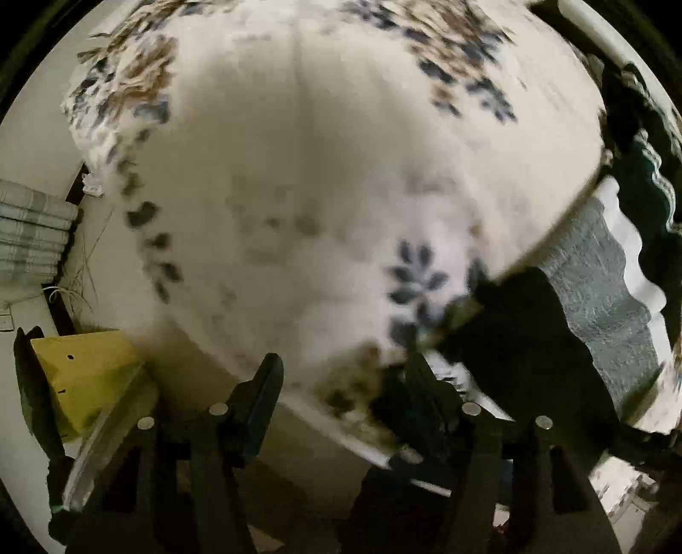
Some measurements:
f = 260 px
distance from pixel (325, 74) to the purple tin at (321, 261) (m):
not in frame
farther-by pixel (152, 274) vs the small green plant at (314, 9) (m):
no small green plant visible
